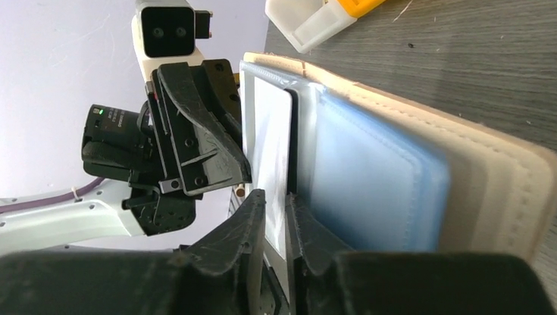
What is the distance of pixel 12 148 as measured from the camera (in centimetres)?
65.9

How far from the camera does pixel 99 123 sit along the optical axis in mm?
301

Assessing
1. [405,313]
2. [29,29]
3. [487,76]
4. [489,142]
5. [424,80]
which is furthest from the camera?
[29,29]

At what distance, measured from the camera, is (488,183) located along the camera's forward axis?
0.232 ft

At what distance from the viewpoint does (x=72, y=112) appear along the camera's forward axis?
669 millimetres

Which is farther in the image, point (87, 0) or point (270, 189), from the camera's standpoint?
point (87, 0)

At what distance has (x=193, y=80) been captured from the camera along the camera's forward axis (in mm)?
246

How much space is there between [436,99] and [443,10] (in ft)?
0.210

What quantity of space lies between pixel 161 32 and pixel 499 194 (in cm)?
26.0

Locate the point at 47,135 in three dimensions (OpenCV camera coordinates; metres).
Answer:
(-0.474, -0.046, 0.669)

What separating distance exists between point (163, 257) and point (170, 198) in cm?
33.1

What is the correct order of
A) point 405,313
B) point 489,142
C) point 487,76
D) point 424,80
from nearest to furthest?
point 405,313
point 489,142
point 487,76
point 424,80

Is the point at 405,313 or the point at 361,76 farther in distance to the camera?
the point at 361,76

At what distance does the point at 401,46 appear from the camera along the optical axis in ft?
0.893

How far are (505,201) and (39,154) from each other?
0.815 meters

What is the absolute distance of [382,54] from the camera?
296mm

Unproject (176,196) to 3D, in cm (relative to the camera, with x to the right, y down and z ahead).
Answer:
(-10.8, 4.1, 34.7)

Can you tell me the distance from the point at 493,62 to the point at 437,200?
16.3 centimetres

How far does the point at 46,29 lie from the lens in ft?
2.010

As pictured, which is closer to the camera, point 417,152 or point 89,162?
point 417,152

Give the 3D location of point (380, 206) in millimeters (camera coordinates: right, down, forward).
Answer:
(29, 14, 92)

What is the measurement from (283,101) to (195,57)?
17.6cm

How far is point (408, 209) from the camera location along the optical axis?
8.2cm
